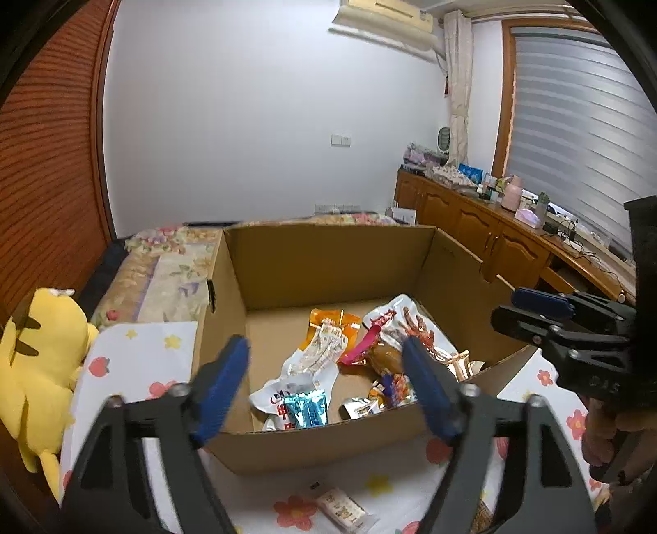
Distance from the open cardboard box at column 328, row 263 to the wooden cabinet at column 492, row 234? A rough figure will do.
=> 138 centimeters
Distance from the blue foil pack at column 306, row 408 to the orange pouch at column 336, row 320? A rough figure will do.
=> 14 centimeters
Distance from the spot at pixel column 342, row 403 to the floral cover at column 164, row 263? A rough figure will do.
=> 92 centimeters
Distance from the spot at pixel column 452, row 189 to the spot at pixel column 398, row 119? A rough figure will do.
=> 85 centimeters
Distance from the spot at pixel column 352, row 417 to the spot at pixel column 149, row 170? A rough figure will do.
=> 210 centimeters
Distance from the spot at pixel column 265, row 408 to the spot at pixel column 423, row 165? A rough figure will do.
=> 211 centimeters
